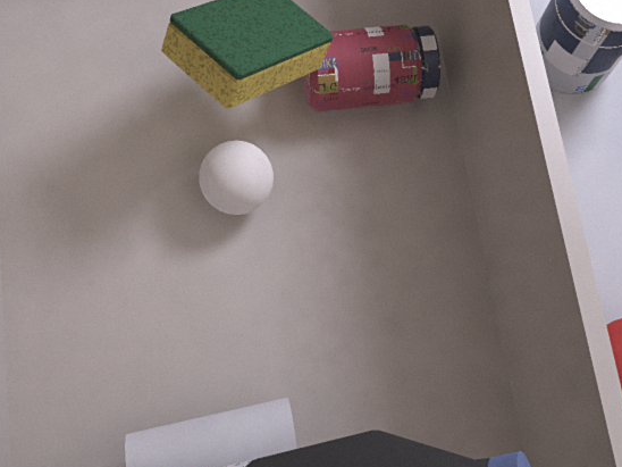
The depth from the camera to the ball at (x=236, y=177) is 68.1cm.
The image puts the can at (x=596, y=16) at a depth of 68.4cm.
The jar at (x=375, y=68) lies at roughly 71.3cm from the camera.
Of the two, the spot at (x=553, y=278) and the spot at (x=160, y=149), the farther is the spot at (x=160, y=149).
